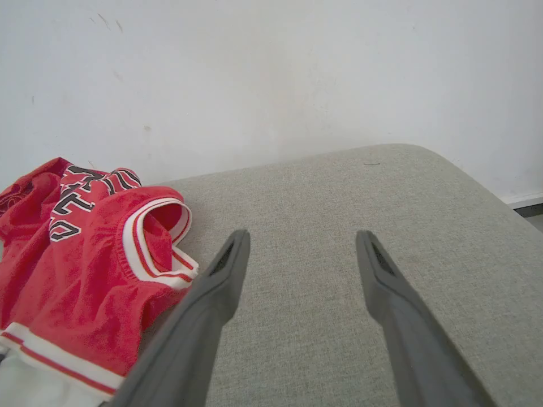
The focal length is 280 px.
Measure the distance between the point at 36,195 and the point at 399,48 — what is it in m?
0.542

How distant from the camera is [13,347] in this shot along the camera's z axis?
209mm

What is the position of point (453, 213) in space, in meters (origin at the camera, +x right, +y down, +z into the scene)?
(0.185, 0.010, 0.266)

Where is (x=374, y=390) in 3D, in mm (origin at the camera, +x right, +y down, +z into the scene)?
(57, 105, 150)

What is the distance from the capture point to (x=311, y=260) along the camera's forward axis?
233 millimetres

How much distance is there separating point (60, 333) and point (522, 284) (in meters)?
0.321

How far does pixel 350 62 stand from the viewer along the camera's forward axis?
450mm

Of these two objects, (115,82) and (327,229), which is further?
(115,82)

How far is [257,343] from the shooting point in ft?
0.602

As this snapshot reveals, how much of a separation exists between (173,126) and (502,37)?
1.938 ft

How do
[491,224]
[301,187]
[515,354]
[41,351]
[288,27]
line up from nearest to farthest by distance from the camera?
[515,354] < [41,351] < [491,224] < [301,187] < [288,27]

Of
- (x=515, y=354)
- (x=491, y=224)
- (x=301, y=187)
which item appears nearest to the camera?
(x=515, y=354)

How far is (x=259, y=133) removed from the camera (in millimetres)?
518

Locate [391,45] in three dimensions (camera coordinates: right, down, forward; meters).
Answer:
(0.195, -0.259, 0.435)

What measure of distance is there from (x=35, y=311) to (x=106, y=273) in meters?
0.064

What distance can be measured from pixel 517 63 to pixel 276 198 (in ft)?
1.732

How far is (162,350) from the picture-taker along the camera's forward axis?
6.7cm

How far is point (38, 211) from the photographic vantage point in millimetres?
334

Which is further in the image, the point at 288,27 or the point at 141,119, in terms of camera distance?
the point at 141,119

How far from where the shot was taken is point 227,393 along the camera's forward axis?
0.164 metres

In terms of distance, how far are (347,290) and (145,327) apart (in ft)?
0.453

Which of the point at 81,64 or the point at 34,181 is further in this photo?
the point at 81,64

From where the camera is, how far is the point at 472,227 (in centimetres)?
24.7
